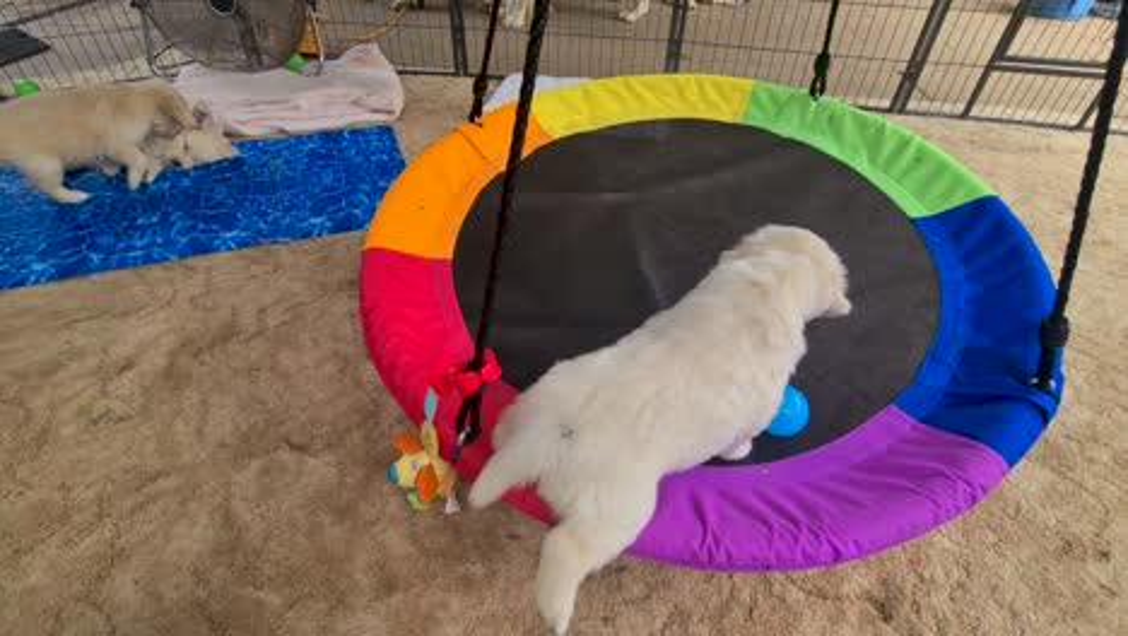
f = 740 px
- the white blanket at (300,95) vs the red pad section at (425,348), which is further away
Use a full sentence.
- In terms of distance to the camera, between the white blanket at (300,95) and the red pad section at (425,348) the larger belongs to the white blanket.
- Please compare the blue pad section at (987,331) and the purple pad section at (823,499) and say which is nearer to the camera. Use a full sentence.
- Between the blue pad section at (987,331) and the purple pad section at (823,499), the one closer to the camera is the purple pad section.
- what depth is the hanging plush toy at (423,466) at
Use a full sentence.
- Seen from the camera, the hanging plush toy at (423,466) lies at a depth of 93.6 centimetres.
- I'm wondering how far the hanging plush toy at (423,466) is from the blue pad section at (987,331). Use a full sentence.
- Measured in 3D, the distance from the blue pad section at (987,331) to the hanging plush toy at (423,466) is 80.3 centimetres.
